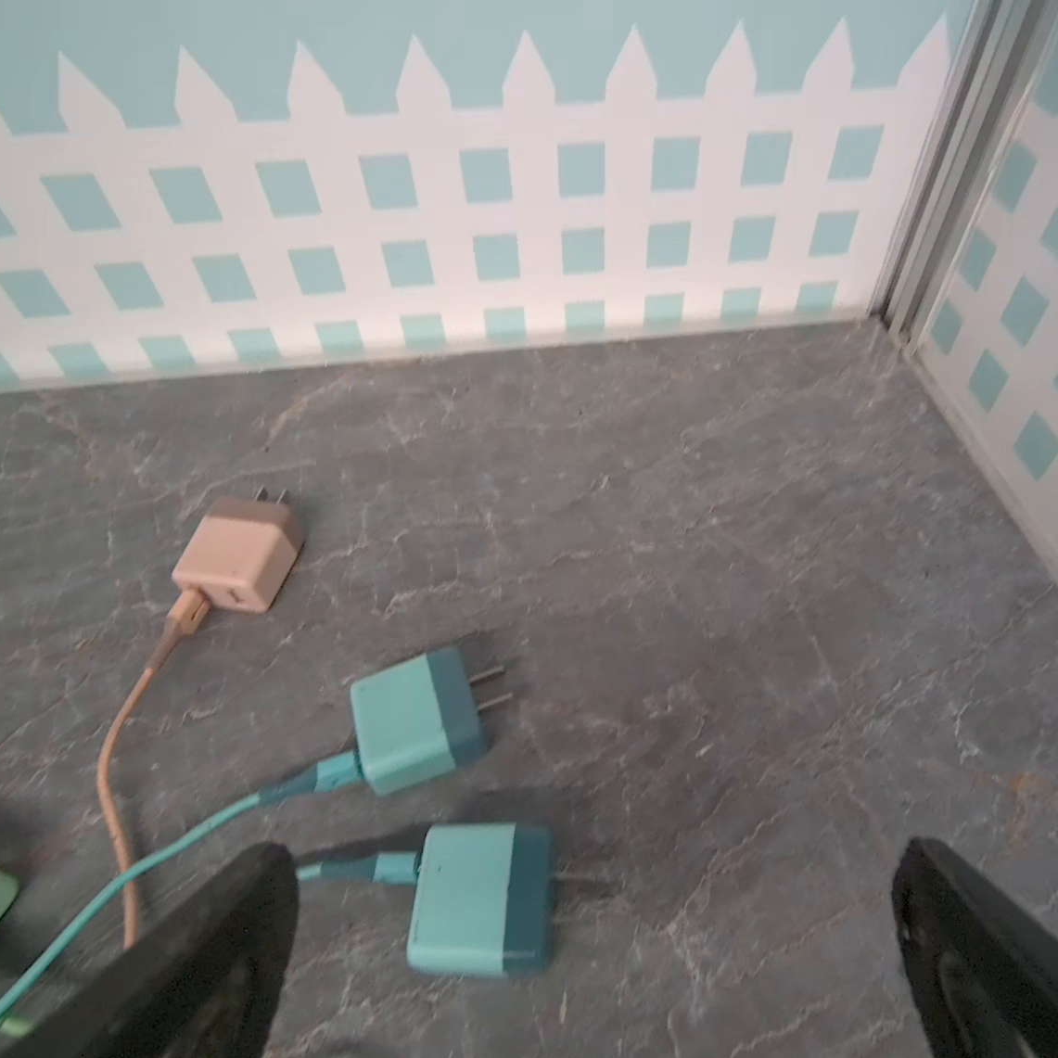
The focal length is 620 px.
**From the camera, how far is the teal plug at (418, 728)? (in millimeters) Number only.**
242

**open gripper how much for the tan plug at (245, 542)? (in millimeters) Number only.**
46

